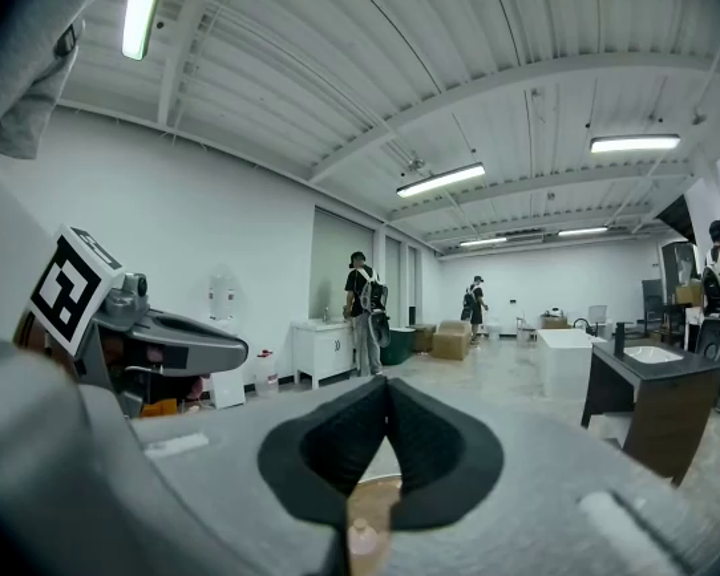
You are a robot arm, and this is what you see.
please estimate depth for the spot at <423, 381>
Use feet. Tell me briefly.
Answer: The depth is 8.4ft.
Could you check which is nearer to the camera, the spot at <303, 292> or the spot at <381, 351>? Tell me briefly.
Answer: Going with the spot at <303, 292>.
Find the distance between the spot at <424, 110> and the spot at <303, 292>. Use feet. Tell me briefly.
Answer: The distance is about 8.4ft.
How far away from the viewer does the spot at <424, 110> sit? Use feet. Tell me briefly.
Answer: Its depth is about 4.5ft.
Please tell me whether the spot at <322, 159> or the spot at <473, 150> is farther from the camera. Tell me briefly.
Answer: It would be the spot at <322, 159>.
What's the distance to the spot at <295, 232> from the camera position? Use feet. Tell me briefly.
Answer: That's 8.9ft.
